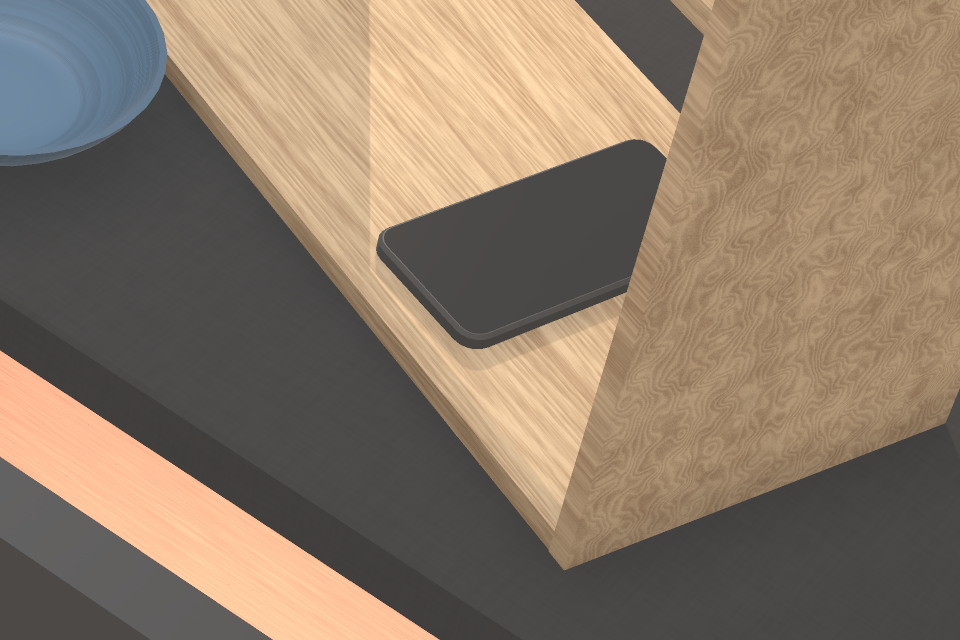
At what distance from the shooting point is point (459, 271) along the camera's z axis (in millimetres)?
1302

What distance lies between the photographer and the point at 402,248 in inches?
51.38

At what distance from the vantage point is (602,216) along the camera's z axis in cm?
134.1

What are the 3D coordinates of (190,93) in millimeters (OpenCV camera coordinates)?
(-119, -93, 1368)

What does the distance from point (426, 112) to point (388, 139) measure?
2.6 centimetres

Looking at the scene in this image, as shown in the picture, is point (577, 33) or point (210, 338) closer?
point (210, 338)

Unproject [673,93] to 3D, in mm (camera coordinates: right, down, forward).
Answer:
(84, -98, 1436)

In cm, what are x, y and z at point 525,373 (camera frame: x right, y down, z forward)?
(1.8, 2.1, 128.0)

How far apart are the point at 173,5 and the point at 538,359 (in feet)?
0.786

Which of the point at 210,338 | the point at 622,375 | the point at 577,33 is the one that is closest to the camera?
the point at 622,375

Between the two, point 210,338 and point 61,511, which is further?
point 210,338

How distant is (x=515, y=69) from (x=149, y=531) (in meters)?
1.076

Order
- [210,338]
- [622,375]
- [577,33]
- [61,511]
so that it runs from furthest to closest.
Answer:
[577,33], [210,338], [622,375], [61,511]

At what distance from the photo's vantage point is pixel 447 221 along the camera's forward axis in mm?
1321

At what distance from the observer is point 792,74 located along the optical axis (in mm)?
1084

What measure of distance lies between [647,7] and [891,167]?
1.095ft

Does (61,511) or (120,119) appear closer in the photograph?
(61,511)

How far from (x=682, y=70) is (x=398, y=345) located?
0.237 m

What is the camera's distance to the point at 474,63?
140.8cm

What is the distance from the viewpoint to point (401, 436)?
4.126 feet

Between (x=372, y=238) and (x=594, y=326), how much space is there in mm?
95

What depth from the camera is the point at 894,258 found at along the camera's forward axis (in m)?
1.206

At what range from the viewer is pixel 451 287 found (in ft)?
4.246
